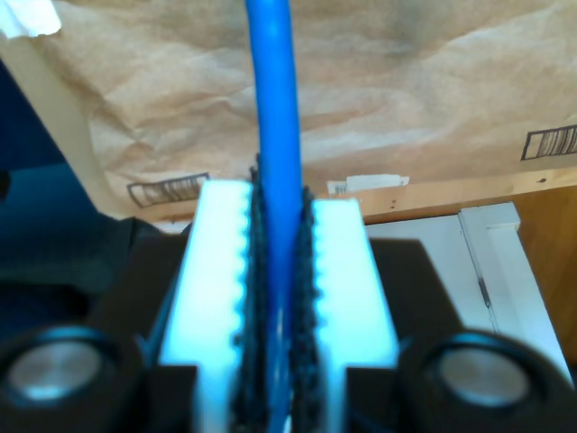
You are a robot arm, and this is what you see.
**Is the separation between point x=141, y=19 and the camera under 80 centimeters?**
yes

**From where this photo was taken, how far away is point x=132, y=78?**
about 42 centimeters

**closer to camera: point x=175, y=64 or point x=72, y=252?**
point x=175, y=64

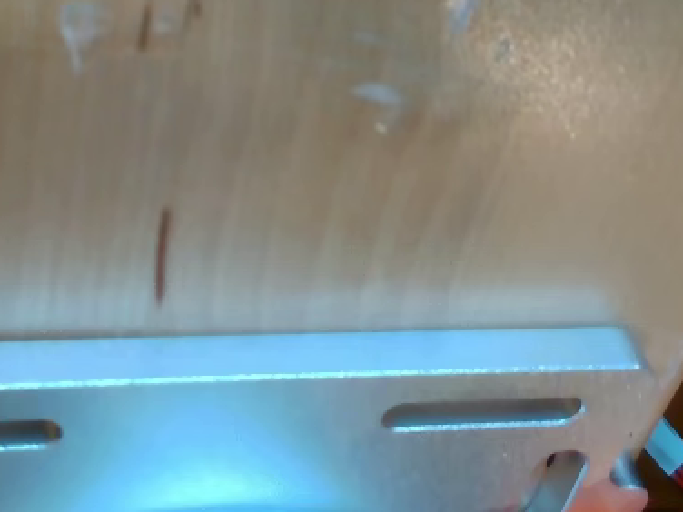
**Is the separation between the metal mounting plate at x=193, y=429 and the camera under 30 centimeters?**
yes

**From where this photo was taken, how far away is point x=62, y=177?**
about 13 centimeters

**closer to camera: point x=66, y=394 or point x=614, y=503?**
point x=66, y=394

